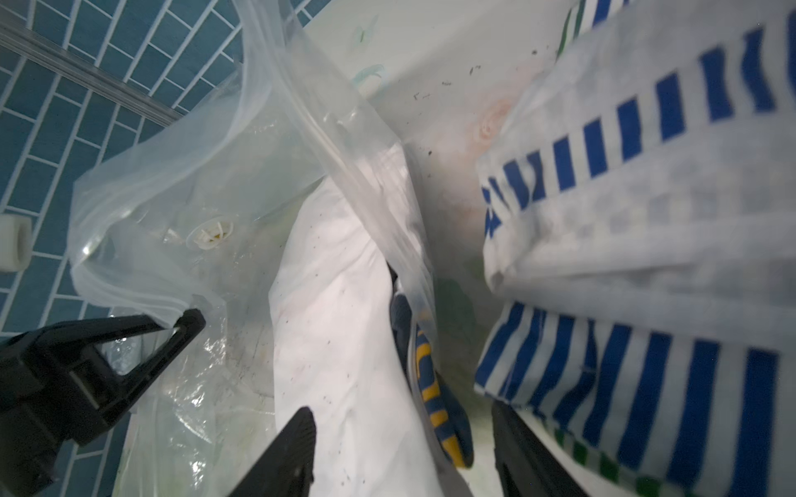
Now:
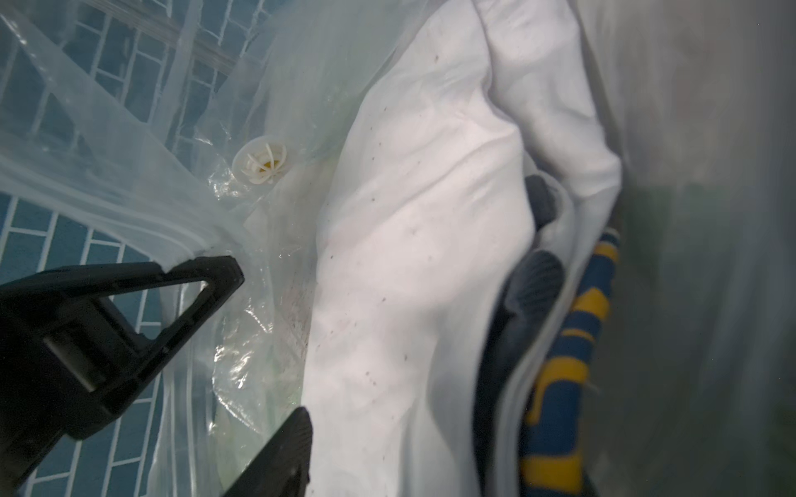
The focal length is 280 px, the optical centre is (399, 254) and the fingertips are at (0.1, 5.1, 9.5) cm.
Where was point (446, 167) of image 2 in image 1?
[361, 250]
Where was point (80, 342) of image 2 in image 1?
[90, 375]
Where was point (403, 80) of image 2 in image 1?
[332, 197]
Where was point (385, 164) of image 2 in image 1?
[323, 250]
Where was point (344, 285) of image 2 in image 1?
[298, 340]
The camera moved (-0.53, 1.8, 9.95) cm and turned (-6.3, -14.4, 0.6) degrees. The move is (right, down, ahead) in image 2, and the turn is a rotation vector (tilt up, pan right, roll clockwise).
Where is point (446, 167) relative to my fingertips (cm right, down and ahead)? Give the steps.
Match in image 1: (361, 250)
Lens distortion: small, but non-square pixels can throw off triangulation
Depth by eye ≈ 12.1 cm
Right of the camera ≈ 2.0 cm
Down from the camera ≈ -3.5 cm
From the fingertips = (right, down, depth) - fingertips = (2.0, -3.5, 12.1) - (0.1, 5.1, 9.5) = (1.9, -8.6, 2.6) cm
If I closed now, would that point be between the fingertips? no
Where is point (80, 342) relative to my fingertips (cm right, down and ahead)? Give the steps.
Match in image 1: (90, 375)
Lens distortion: small
Corrected for the turn = (90, 375) rotated by (6.3, 14.4, -0.6) degrees = (222, 323)
Parallax in x = 222 - 80 = 142 px
Pixels from centre = 222 - 399 = -177 px
Depth = (focal length * move right - pixels from centre * move ahead) / parallax = (280 * (-0.53) - (-177) * 9.95) / 142 = (-148.4 - (-1761.15)) / 142 = 1612.75 / 142 = 11.4 cm
Right of the camera ≈ -13.1 cm
Down from the camera ≈ 3.3 cm
From the fingertips = (right, down, depth) - fingertips = (-13.1, 3.3, 11.4) - (0.1, 5.1, 9.5) = (-13.2, -1.8, 1.9) cm
If I closed now, would that point be between the fingertips? no
